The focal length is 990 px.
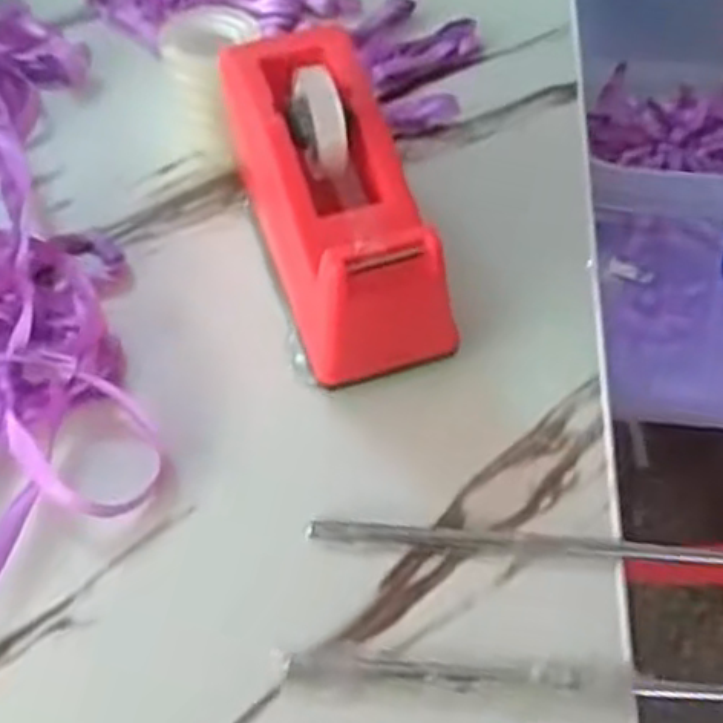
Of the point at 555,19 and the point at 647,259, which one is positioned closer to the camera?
the point at 555,19

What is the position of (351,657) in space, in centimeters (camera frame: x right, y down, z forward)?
(-0.3, 10.0, 33.8)

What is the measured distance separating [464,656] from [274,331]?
15.6 cm

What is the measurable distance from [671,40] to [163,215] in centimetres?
68.5

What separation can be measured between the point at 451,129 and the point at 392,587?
0.242 meters

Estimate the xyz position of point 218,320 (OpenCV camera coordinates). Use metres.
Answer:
(-0.061, -0.017, 0.422)

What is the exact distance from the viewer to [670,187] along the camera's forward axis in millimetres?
538

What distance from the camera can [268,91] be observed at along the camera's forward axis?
410 mm

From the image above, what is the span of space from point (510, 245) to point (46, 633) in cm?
25.5

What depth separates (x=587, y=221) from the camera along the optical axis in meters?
0.456

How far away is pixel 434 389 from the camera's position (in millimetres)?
406

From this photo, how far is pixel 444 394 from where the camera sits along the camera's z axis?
405mm

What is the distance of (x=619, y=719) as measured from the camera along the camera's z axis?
32.6 centimetres

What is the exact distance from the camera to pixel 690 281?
2.402ft

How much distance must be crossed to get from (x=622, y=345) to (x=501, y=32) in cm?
27.5

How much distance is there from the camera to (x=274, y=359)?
411 mm

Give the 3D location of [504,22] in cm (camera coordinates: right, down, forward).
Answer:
(8.0, -19.1, 54.4)

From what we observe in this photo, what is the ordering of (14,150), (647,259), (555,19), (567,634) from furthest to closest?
(647,259) > (555,19) > (14,150) > (567,634)

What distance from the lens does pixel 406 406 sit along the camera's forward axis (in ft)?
1.315

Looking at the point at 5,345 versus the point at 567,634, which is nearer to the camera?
the point at 567,634

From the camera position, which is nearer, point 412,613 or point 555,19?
point 412,613

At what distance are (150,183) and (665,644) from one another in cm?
80.4

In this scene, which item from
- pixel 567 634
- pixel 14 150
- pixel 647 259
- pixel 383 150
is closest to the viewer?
pixel 567 634
